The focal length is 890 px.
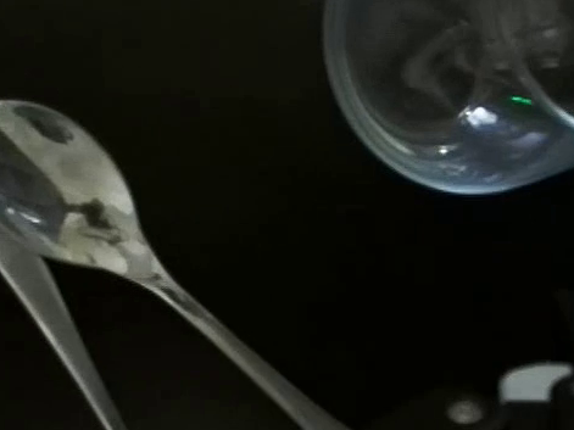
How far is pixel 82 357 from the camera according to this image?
0.267 meters

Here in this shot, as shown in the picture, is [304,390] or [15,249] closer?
[15,249]

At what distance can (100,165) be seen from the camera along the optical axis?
256 millimetres

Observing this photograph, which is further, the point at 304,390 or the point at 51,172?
the point at 304,390

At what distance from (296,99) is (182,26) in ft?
0.132

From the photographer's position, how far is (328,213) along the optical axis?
292mm

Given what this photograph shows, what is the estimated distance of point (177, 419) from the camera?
0.276m

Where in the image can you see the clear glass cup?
(507,23)

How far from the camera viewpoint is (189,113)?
27.9 cm

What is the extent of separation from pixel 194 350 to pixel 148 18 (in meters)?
0.099

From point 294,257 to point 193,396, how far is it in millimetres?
53

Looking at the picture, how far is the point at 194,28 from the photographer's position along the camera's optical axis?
0.280m

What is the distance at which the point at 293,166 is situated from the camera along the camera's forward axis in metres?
0.288

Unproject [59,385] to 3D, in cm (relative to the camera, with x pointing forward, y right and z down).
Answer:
(26.7, -6.3, 4.9)

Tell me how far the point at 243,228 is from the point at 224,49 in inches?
2.16

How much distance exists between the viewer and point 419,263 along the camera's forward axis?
0.302 meters

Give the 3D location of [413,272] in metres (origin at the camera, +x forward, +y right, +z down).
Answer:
(0.301, 0.043, 0.019)
